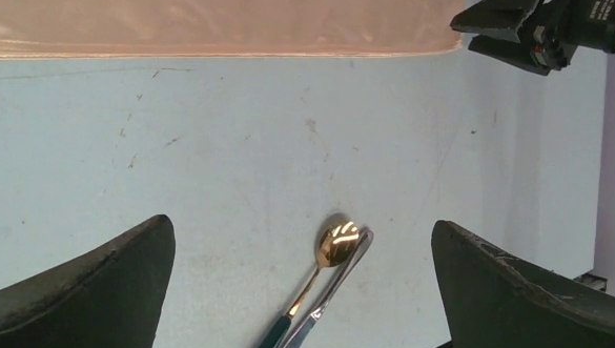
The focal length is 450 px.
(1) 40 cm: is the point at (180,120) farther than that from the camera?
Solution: Nope
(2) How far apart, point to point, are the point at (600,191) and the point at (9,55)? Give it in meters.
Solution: 0.888 m
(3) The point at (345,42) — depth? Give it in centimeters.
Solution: 40.6 cm
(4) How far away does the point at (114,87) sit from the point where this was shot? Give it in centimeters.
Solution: 29.4 cm
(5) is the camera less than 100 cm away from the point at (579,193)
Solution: Yep
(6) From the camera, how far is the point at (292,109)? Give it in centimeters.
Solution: 38.0 cm
